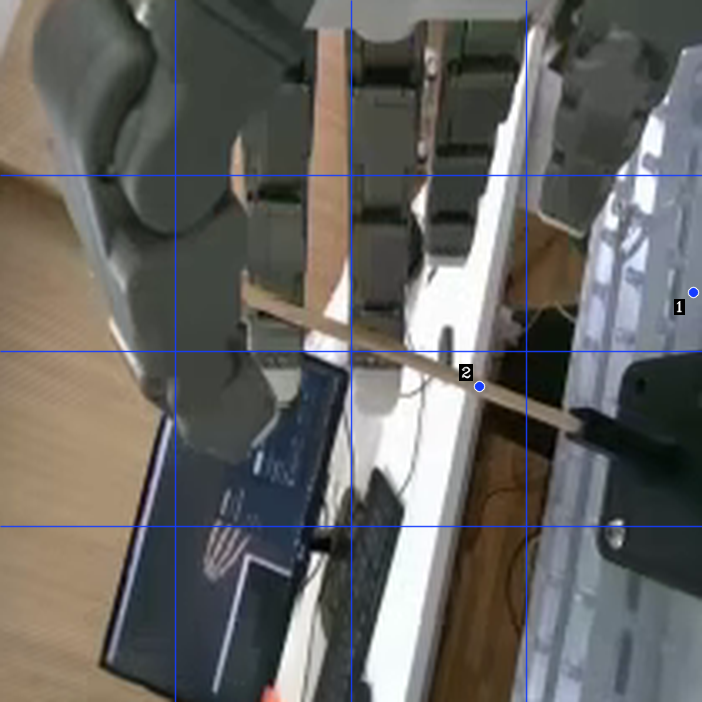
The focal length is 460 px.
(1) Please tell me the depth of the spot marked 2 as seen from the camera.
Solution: 18.0 cm
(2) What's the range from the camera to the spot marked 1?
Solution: 20.0 cm
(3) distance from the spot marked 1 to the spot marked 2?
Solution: 10.8 cm
